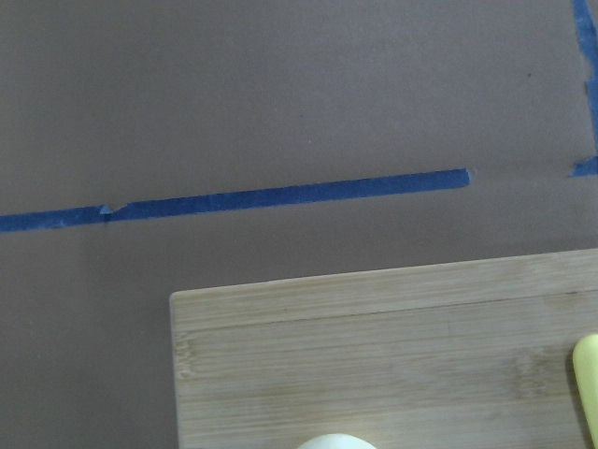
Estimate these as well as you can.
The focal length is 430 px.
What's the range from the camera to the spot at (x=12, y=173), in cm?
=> Depth: 24.6 cm.
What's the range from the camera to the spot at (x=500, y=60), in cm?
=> Depth: 23.5 cm.
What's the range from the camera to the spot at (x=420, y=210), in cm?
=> Depth: 23.0 cm.
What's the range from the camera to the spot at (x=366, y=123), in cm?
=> Depth: 23.6 cm.
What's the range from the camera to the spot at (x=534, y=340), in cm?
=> Depth: 20.4 cm.
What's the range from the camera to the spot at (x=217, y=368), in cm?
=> Depth: 21.3 cm.
